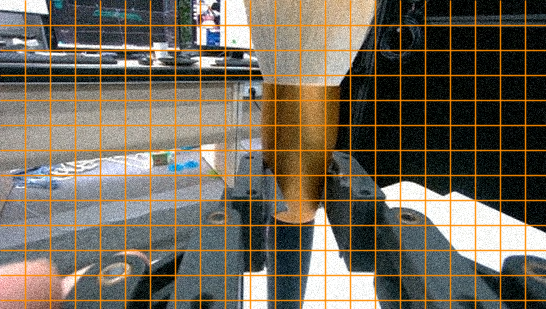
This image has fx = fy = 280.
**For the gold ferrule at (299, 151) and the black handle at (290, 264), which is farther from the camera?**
the black handle

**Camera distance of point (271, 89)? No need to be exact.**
4 inches

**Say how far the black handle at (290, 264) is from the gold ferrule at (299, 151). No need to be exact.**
2 inches

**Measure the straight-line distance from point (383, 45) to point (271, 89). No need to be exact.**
48 inches

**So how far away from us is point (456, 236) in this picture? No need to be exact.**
16 inches

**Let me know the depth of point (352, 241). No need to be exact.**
3 inches

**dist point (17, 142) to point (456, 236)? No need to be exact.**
60 inches

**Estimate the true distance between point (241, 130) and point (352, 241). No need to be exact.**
62 inches

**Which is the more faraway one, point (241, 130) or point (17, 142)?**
point (241, 130)

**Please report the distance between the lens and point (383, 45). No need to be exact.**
45 inches

